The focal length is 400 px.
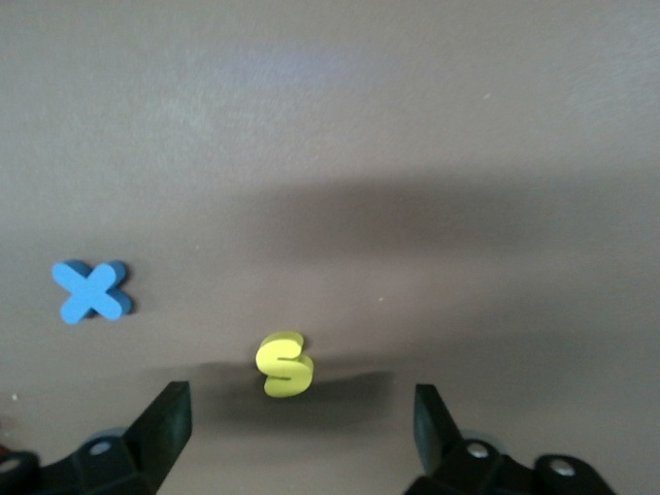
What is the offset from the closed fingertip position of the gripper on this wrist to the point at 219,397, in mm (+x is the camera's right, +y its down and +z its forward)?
(-37, 2, 2)

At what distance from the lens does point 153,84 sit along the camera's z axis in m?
0.141

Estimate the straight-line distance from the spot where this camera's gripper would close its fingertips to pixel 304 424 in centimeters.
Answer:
1.5

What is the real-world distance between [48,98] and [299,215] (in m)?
0.099

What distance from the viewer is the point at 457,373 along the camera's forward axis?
0.163 metres

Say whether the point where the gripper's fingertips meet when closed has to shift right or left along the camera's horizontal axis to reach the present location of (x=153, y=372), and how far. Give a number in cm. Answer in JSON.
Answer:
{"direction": "left", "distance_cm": 6.3}

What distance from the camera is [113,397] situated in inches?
6.55

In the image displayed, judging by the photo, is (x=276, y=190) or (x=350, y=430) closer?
(x=276, y=190)

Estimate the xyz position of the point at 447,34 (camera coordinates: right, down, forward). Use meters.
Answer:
(0.040, -0.075, 0.137)

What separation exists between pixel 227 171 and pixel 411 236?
0.240 feet

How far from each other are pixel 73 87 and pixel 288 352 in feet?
0.407

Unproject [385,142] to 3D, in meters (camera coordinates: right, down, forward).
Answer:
(0.019, -0.039, 0.145)

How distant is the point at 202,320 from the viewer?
6.26 inches

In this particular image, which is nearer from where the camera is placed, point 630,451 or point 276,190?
point 276,190

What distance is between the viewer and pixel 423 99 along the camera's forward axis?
0.465 ft

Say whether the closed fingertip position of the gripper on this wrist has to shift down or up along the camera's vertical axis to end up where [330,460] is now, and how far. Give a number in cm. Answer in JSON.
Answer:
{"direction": "down", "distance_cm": 3.2}

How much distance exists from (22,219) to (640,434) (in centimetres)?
26.5

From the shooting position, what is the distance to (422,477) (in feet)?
0.293

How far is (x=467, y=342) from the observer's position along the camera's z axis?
0.525 feet

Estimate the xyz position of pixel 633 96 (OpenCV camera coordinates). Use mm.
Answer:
(107, -54, 141)

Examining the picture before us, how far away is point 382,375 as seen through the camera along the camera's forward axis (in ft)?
0.536

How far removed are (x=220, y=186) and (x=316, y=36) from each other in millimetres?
63

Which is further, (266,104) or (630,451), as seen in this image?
(630,451)

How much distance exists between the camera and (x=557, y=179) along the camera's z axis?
146 mm

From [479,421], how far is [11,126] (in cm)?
21.5
